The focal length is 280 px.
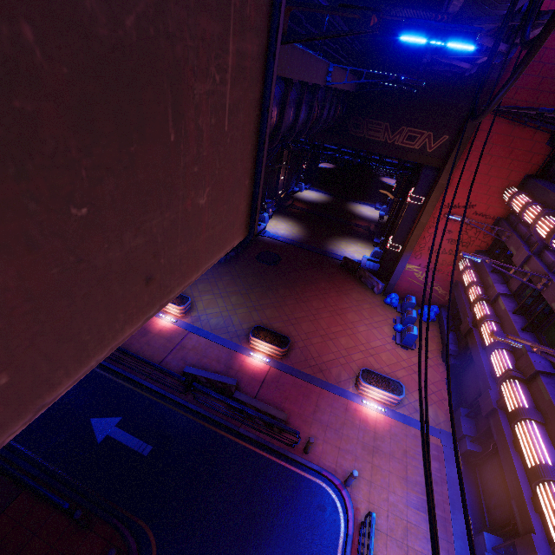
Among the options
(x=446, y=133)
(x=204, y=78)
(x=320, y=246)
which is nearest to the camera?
(x=204, y=78)

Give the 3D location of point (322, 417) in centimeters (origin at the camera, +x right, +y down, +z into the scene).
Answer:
(206, 647, 1282)

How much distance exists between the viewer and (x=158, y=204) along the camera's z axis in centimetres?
156

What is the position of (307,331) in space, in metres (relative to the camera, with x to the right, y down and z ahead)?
(1.84, 3.34, 17.09)

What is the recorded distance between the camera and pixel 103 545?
27.8 ft

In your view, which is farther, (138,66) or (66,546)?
(66,546)

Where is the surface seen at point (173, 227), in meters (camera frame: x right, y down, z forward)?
(-0.66, -0.31, 1.75)

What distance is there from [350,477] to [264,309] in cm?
1013

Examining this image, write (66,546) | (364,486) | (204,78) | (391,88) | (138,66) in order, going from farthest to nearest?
(391,88) > (364,486) > (66,546) > (204,78) > (138,66)

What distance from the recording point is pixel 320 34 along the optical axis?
2975mm

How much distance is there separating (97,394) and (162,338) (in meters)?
3.73

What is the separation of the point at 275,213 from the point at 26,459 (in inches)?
1047

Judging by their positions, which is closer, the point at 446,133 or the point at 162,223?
the point at 162,223

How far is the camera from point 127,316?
163 cm

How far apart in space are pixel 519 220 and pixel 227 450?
1832 centimetres

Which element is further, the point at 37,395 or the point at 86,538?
the point at 86,538

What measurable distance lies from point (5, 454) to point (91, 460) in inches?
112

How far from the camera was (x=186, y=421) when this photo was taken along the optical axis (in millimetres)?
11953

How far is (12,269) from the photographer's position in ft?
3.21

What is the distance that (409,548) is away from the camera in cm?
954

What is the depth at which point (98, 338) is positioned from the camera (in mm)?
1472

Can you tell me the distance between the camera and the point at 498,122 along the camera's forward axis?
14328 mm

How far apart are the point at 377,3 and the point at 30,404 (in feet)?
73.0
